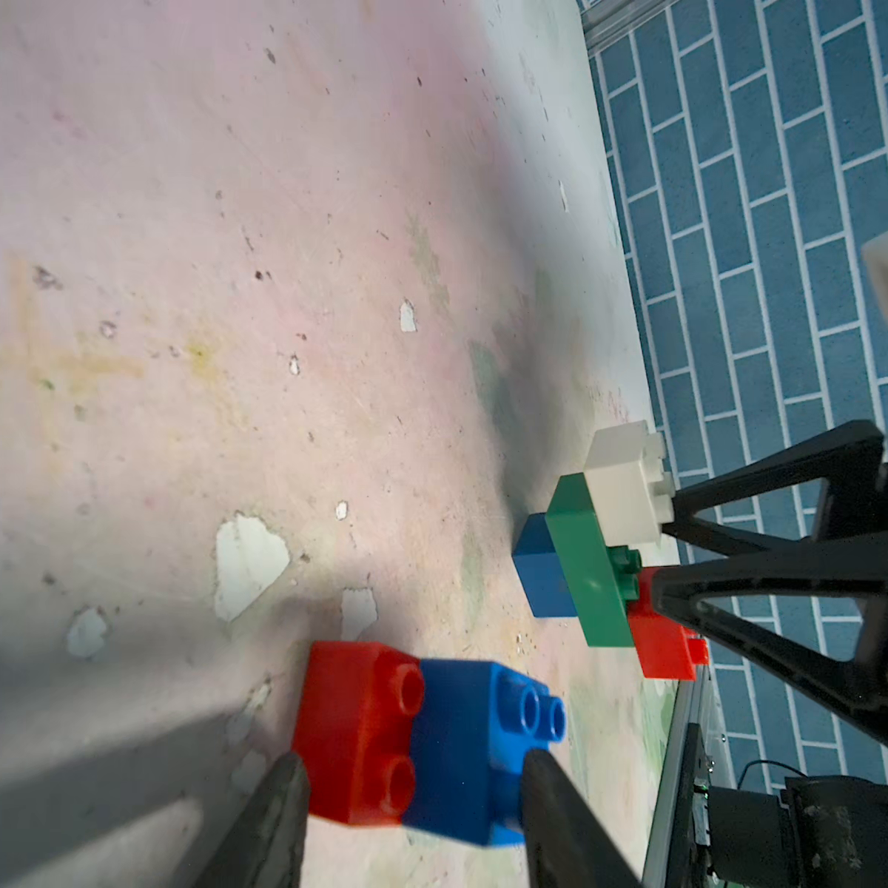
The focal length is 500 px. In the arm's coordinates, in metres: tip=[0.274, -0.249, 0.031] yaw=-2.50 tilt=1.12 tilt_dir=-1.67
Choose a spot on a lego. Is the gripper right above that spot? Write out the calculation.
Lego: at (362, 698)
Where the gripper would land: (413, 758)
Error right in the image: about -0.009 m
Error up in the image: about 0.011 m
Image right, in the arm's axes = (cos(yaw), sin(yaw)) = (cos(-2.50), sin(-2.50)) = (-0.801, -0.598)
Image up, in the arm's axes = (-sin(yaw), cos(yaw)) = (0.598, -0.801)
Move = error right * image right + error up * image up = -0.009 * (-0.801, -0.598) + 0.011 * (0.598, -0.801) = (0.014, -0.003) m
New position = tip + move = (0.274, -0.249) + (0.014, -0.003) = (0.288, -0.252) m
Length of the move = sqrt(0.014^2 + (-0.003)^2) = 0.014 m
Lined up (within 0.02 m)? 0.014 < 0.02, so yes
